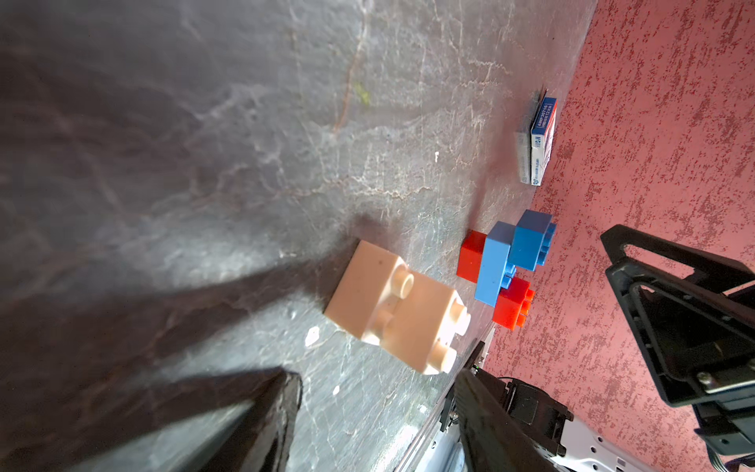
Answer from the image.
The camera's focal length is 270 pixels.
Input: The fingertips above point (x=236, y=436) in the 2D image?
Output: Yes.
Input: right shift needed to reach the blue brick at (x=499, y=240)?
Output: Yes.
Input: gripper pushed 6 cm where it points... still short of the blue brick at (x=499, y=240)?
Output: Yes.
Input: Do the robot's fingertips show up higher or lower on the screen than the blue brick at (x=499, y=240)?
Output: Lower.
